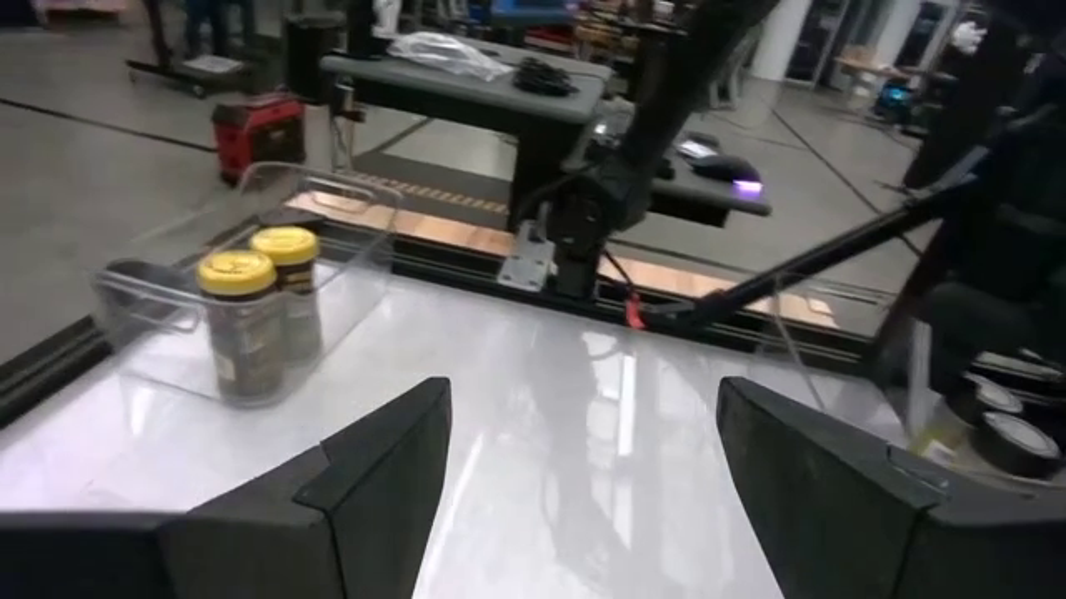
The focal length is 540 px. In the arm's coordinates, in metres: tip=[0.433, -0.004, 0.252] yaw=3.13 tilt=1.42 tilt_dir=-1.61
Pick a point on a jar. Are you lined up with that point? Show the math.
Jar: at (235, 273)
Spot straight below the gripper: below the image
Offset right in the image: about -0.201 m
Offset up in the image: about 0.252 m
Image right, in the arm's axes = (cos(yaw), sin(yaw)) = (cos(3.13), sin(3.13)) = (-1.000, 0.012)
Image up, in the arm's axes = (-sin(yaw), cos(yaw)) = (-0.012, -1.000)
Move = offset right * image right + offset up * image up = -0.201 * (-1.000, 0.012) + 0.252 * (-0.012, -1.000) = (0.198, -0.254) m
New position = tip + move = (0.433, -0.004) + (0.198, -0.254) = (0.631, -0.258) m
Distance to move = sqrt(0.198^2 + (-0.254)^2) = 0.322 m
Lined up (within 0.02 m)? 0.322 >= 0.02, so no
